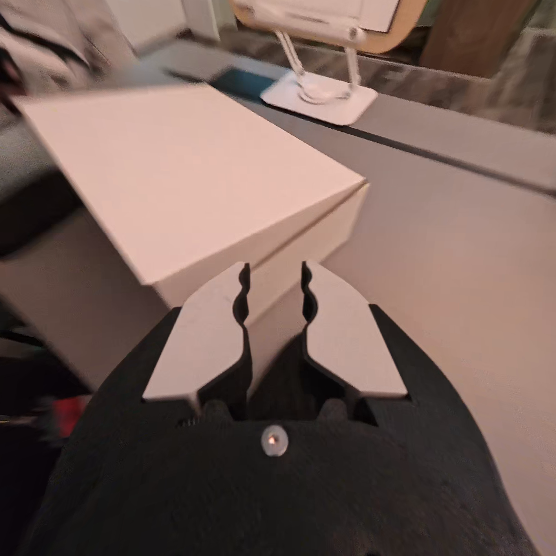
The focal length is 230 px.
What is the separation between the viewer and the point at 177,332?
0.082 metres

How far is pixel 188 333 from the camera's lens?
0.269 feet

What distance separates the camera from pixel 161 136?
0.808 ft

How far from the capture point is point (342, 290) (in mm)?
102

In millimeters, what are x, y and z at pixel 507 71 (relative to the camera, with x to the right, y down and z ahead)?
(1972, -1771, 2002)

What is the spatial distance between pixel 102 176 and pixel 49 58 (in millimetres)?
243

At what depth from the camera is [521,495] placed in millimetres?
201

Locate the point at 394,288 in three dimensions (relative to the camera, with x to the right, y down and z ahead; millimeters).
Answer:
(151, 13, 302)

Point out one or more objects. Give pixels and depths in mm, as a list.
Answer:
- box wall [318, 240]: 268 mm
- lid [180, 180]: 206 mm

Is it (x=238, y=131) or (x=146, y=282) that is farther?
(x=238, y=131)

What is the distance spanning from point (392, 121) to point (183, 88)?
400 millimetres

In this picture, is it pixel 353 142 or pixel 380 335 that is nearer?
pixel 380 335

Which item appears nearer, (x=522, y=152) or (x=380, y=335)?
(x=380, y=335)

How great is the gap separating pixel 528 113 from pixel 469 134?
2124 millimetres

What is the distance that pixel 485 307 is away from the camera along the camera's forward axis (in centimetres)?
28.4

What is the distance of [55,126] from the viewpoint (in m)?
0.230

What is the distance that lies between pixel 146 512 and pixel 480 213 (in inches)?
18.78

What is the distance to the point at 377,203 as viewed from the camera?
1.224 feet
